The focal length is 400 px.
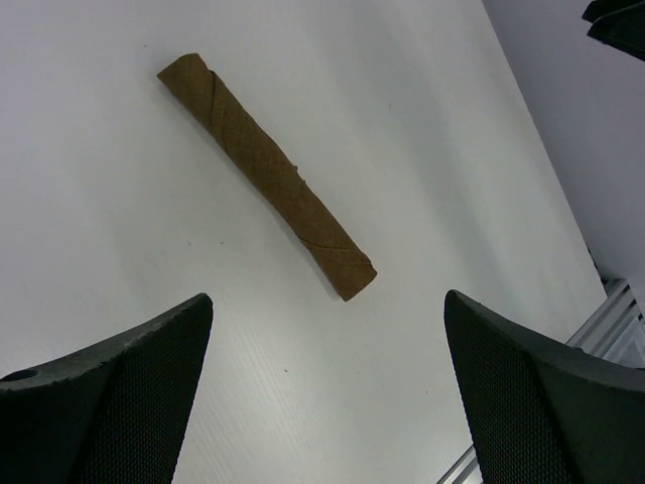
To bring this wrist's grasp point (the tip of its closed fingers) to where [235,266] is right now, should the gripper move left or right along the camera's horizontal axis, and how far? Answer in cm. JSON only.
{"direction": "left", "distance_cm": 8.7}

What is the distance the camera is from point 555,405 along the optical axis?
0.073 metres

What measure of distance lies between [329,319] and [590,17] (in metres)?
0.344

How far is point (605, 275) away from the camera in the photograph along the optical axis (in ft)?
2.354

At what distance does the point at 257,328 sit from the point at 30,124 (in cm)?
25.5

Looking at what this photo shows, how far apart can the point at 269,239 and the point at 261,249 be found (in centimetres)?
1.4

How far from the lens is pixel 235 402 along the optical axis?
14.07 inches

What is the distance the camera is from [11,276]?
0.966 ft

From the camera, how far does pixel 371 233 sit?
45.7cm

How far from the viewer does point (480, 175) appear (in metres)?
0.562

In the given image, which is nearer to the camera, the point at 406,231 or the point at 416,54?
the point at 406,231

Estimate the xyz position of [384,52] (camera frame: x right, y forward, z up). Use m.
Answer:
(0.073, 0.510, 0.248)

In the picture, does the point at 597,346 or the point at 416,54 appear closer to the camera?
the point at 416,54

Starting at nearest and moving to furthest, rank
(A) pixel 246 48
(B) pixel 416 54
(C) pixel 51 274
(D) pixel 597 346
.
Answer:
(C) pixel 51 274 → (A) pixel 246 48 → (B) pixel 416 54 → (D) pixel 597 346

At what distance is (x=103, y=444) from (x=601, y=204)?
2.639 feet

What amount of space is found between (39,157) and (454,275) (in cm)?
45.3

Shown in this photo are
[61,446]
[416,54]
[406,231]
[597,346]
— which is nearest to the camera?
[61,446]

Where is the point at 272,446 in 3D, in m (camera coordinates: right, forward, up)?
(-0.052, 0.367, -0.189)

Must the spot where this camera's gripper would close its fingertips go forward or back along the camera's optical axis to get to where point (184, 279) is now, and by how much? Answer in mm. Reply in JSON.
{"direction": "forward", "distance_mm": 204}

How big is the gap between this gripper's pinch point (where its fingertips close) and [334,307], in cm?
27.6

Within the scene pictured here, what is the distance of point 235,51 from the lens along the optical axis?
1.345 ft

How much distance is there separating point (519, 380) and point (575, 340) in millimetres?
630

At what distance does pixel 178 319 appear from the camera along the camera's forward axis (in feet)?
0.376

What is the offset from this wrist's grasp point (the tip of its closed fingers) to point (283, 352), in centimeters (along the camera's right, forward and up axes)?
(-4.2, 23.7, -8.7)

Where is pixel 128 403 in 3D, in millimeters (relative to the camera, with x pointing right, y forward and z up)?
(-44, 86, -35)

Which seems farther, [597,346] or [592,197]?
[592,197]

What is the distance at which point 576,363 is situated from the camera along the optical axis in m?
0.078
